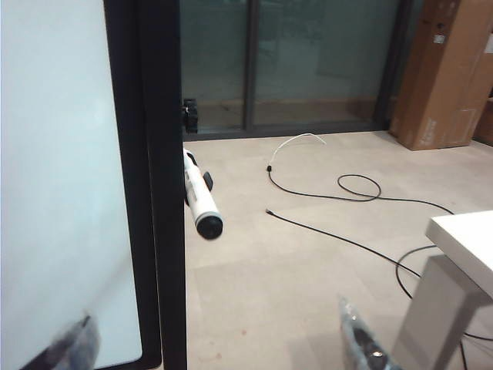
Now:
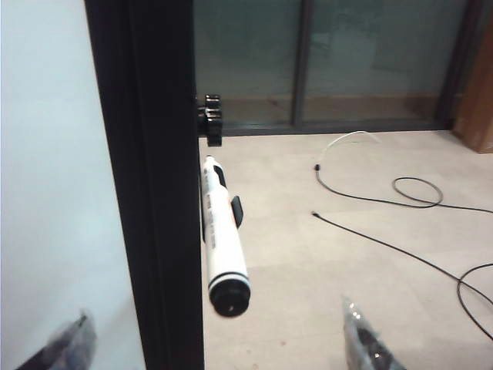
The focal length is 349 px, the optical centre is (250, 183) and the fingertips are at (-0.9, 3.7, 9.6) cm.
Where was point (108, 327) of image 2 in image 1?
[108, 282]
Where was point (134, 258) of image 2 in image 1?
[133, 216]
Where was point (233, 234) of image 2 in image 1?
[207, 193]
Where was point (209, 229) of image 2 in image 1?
[190, 192]
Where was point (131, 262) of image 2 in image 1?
[130, 220]
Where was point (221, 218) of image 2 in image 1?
[197, 184]
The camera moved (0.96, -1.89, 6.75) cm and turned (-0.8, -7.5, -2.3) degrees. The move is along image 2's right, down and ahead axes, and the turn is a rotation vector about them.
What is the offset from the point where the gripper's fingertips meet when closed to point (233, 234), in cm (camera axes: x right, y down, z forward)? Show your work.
Match in image 1: (207, 193)
Lens distortion: small
Corrected for the turn = (207, 193) rotated by (0.8, 7.5, 2.3) degrees = (253, 187)
Disparity in y = 187 − 234 = -47 px
Pixels from centre = 187 − 183 = 4 px
Depth = (focal length × move down − pixels from centre × move ahead) ÷ disparity = (349 × (-1.89) − 4 × 6.75) ÷ (-47) = (-659.61 − 27) ÷ (-47) = -686.61 ÷ (-47) = 14.6 cm
Right of the camera = (x − centre x) × depth ÷ focal length = (233 − 250) × 14.6 ÷ 349 = -0.7 cm
Down from the camera = (y − centre y) × depth ÷ focal length = (234 − 183) × 14.6 ÷ 349 = 2.1 cm
Offset = (right, down, depth) − fingertips = (-0.7, 2.1, 14.6) − (-0.9, 3.7, 9.6) = (0.2, -1.6, 5.0) cm
Would the fingertips close on that exact spot? no
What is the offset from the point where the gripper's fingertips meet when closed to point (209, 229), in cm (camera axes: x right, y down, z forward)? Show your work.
Match in image 1: (190, 192)
Lens distortion: small
Corrected for the turn = (190, 192) rotated by (0.8, 7.5, 2.3) degrees = (236, 186)
Disparity in y = 186 − 229 = -43 px
Pixels from centre = 186 − 183 = 3 px
Depth = (focal length × move down − pixels from centre × move ahead) ÷ disparity = (349 × (-1.89) − 3 × 6.75) ÷ (-43) = (-659.61 − 20.25) ÷ (-43) = -679.86 ÷ (-43) = 15.8 cm
Right of the camera = (x − centre x) × depth ÷ focal length = (209 − 250) × 15.8 ÷ 349 = -1.9 cm
Down from the camera = (y − centre y) × depth ÷ focal length = (229 − 183) × 15.8 ÷ 349 = 2.1 cm
Offset = (right, down, depth) − fingertips = (-1.9, 2.1, 15.8) − (-0.9, 3.7, 9.6) = (-1.0, -1.6, 6.2) cm
Would the fingertips close on that exact spot? no
